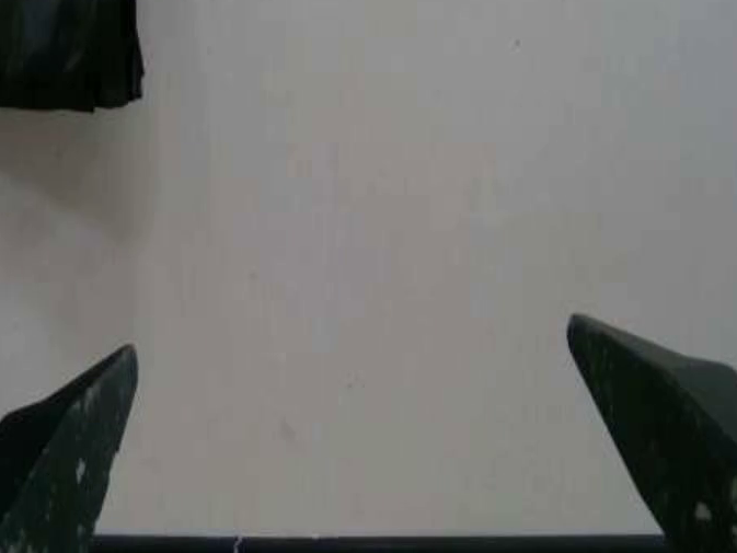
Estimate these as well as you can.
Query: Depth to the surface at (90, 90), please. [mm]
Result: Roughly 303mm.
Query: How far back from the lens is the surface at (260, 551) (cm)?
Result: Estimated at 52.2cm.
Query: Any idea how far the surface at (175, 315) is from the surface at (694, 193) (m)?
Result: approx 0.436m
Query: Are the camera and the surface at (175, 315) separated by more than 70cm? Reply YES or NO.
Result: NO
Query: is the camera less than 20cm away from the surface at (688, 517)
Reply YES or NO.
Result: YES
